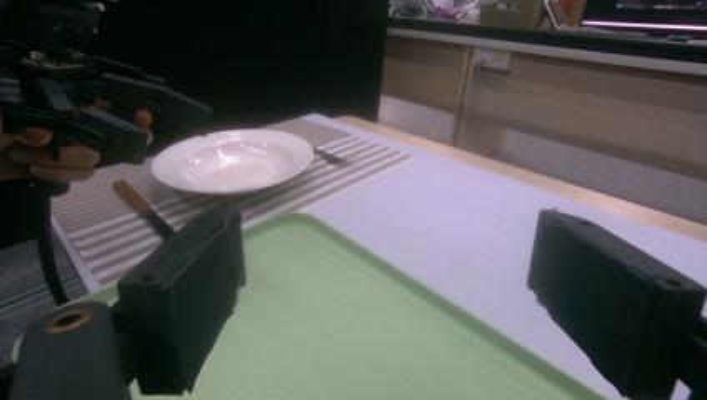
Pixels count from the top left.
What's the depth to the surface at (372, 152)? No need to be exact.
Around 0.62 m.
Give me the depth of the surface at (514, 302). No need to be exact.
Around 0.32 m.
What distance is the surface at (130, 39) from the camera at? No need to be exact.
Around 0.67 m.
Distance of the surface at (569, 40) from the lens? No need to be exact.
Around 1.02 m.
